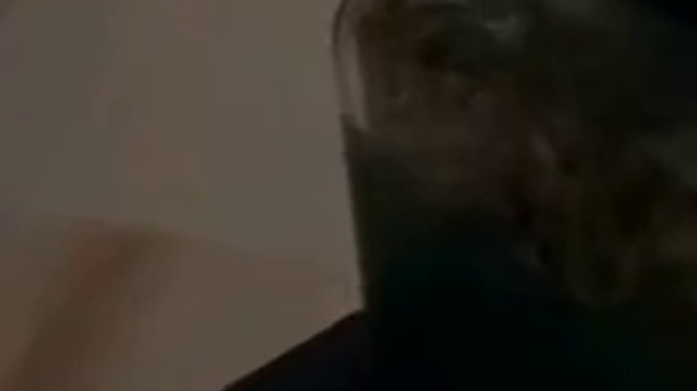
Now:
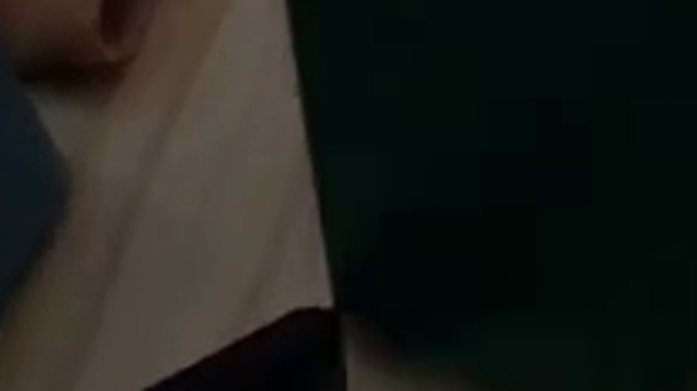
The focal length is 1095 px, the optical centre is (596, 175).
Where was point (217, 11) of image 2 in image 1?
out of view
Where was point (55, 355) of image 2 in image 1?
out of view
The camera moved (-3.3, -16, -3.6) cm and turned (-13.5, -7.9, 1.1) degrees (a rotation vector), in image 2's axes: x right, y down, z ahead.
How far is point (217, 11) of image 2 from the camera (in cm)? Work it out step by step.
In image 1: out of view, so can't triangulate
Depth by eye ≈ 30.2 cm
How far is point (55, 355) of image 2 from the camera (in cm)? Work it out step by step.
In image 1: out of view, so can't triangulate
Depth by eye ≈ 25.3 cm
